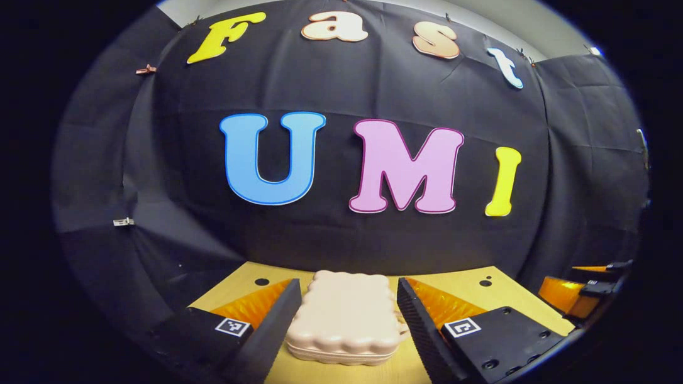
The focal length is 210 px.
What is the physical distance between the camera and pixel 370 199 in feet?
1.93

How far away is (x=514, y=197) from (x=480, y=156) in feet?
0.85

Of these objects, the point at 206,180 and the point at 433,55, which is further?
the point at 206,180

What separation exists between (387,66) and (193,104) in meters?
0.70

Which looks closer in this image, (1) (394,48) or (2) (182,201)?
(1) (394,48)

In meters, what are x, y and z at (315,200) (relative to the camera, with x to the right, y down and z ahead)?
(-0.079, 0.028, 0.603)

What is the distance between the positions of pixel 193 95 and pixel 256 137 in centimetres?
38.2

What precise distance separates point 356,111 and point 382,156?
167mm

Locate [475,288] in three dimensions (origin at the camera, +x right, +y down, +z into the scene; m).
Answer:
(0.509, 0.425, 0.561)

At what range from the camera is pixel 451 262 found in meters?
0.66

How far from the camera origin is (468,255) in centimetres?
64.6

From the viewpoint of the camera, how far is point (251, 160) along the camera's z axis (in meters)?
0.56

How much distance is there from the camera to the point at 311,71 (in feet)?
1.66

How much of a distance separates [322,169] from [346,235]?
25.4 cm

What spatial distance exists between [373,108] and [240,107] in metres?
0.42

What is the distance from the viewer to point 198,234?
2.200ft

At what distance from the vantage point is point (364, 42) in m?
0.47

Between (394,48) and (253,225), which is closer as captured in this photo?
(394,48)

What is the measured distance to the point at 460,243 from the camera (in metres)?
0.63

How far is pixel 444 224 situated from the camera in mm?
610

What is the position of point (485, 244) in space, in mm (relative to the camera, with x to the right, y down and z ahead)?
(567, 238, 622)
